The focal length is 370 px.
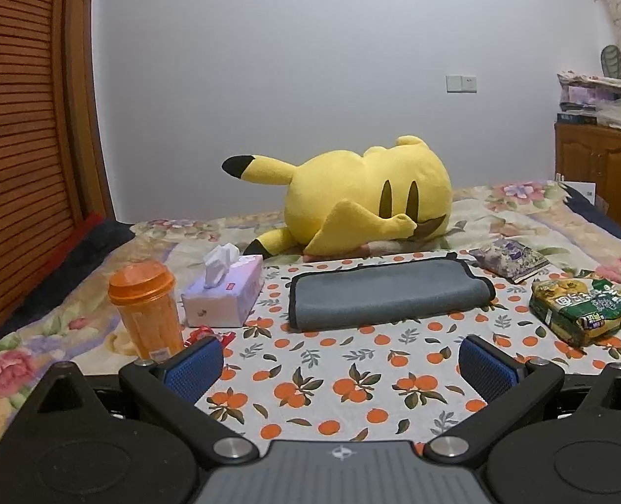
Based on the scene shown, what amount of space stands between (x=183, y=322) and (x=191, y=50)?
1637mm

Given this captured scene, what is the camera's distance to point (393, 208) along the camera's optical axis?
2.550ft

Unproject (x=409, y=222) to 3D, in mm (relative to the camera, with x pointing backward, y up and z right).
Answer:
(-744, 61, 206)

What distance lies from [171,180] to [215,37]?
79.4 centimetres

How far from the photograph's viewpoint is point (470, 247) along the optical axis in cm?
76.1

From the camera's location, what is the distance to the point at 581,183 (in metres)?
1.46

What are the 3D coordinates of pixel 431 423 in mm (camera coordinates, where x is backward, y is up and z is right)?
(-306, -162, 111)

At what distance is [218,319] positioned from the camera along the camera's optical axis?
522mm

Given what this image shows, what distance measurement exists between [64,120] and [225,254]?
2.363 feet

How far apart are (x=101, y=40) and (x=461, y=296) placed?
86.72 inches

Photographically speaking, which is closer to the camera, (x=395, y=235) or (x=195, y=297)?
(x=195, y=297)

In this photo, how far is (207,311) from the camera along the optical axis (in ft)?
1.71

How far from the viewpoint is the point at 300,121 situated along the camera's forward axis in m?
1.76

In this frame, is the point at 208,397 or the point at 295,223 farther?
the point at 295,223

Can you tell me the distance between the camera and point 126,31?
157.7 centimetres

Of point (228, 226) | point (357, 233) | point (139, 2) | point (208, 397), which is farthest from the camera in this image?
point (139, 2)

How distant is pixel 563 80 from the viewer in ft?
5.01

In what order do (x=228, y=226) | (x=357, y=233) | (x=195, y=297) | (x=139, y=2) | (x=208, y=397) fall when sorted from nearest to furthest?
(x=208, y=397) < (x=195, y=297) < (x=357, y=233) < (x=228, y=226) < (x=139, y=2)

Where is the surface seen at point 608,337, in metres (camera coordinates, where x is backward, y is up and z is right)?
(-0.357, -0.114, 0.391)

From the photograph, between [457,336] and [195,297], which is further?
[195,297]

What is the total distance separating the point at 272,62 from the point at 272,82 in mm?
104

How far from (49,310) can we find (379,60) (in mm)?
1724

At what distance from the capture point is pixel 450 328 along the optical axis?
45.5 cm
